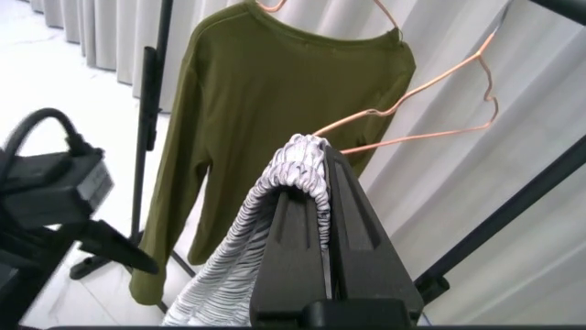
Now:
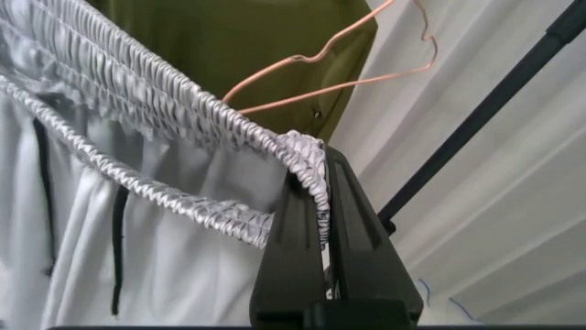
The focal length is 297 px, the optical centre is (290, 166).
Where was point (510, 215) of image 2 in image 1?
[573, 290]
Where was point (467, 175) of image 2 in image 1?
[519, 238]
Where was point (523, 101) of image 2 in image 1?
out of view
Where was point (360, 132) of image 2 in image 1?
[404, 182]
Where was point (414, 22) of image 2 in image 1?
[466, 81]
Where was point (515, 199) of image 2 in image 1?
[579, 272]
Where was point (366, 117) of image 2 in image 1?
[412, 168]
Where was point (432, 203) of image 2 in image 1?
[479, 264]
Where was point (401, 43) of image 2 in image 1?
[452, 99]
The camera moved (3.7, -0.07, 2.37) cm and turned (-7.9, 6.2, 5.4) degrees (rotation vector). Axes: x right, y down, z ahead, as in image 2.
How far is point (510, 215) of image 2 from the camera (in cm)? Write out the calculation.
Match in image 1: (573, 290)
Lens distortion: small
With the camera's turn undone = (573, 290) rotated by (7.9, -6.2, -5.4) degrees = (515, 214)
Parallax in x = 515 - 510 = 5 px, too small to triangulate
Depth by eye ≈ 103.6 cm
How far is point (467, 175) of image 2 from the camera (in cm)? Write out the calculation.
Match in image 1: (519, 238)
Lens distortion: small
With the camera's turn undone = (519, 238) rotated by (7.9, -6.2, -5.4) degrees = (471, 174)
Parallax in x = 471 - 467 = 4 px, too small to triangulate
Depth by eye ≈ 104.9 cm
